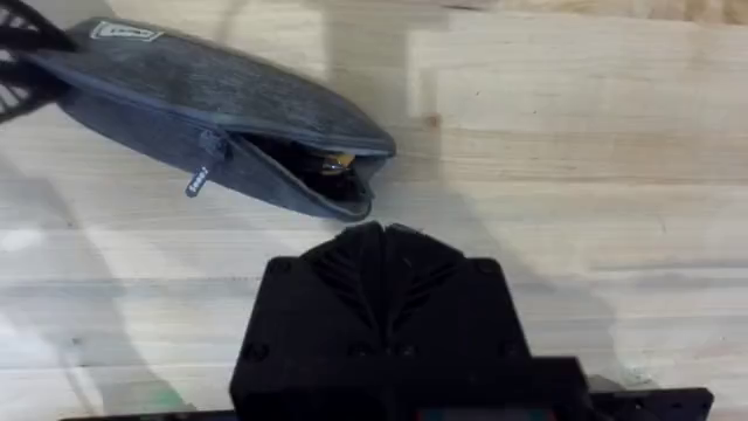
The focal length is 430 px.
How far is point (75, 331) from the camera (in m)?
0.379
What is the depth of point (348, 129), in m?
0.271
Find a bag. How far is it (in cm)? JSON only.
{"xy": [193, 103], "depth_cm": 24.1}
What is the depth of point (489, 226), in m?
0.387
